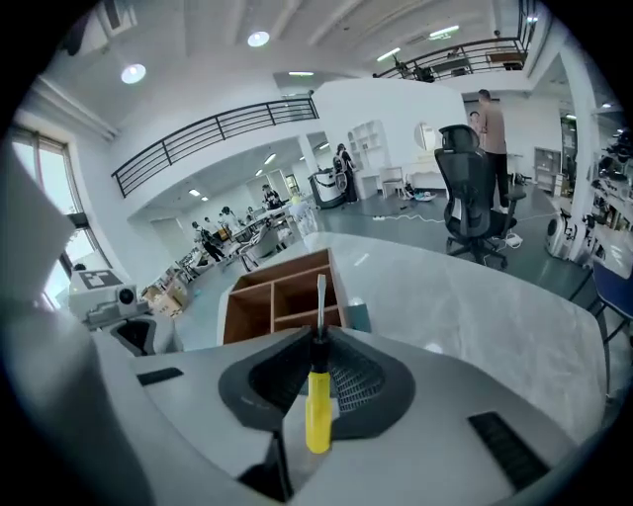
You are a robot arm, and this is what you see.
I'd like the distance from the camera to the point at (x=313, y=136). 4.01 m
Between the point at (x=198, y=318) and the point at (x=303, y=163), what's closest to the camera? The point at (x=198, y=318)
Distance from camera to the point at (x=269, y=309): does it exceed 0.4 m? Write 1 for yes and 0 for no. 0
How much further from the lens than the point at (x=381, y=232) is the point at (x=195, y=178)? 0.78 m
